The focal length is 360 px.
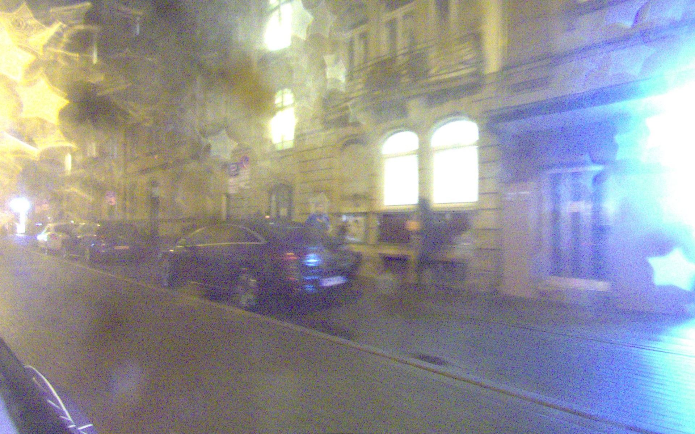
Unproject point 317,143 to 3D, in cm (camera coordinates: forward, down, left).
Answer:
(1055, -204, 71)

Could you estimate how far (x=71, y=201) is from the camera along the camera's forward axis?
1230 inches

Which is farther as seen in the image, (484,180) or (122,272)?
(122,272)

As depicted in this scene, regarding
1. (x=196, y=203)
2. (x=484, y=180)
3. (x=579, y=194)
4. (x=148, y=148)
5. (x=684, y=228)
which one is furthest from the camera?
(x=148, y=148)

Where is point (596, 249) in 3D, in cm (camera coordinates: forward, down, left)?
(632, 57, -445)

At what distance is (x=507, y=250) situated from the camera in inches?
273

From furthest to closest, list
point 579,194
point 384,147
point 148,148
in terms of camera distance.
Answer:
point 148,148 → point 384,147 → point 579,194

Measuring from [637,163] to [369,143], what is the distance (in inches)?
216

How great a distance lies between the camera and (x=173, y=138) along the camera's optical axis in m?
17.4

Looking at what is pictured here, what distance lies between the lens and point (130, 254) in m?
13.6

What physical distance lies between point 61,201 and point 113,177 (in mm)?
15509

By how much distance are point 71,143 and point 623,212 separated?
3742 cm

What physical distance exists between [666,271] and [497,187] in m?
2.82

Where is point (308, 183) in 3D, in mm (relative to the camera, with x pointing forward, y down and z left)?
(10843, -937, 1014)

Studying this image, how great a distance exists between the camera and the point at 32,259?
15.7 metres

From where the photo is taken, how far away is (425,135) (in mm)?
8293

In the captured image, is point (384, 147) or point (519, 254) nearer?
point (519, 254)

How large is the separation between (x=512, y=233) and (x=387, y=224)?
2.99 m

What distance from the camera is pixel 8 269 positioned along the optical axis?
1214cm

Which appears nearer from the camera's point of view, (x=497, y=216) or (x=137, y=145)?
(x=497, y=216)

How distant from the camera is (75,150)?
29.8 metres

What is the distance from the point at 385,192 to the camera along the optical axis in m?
9.33

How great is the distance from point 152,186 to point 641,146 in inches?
801
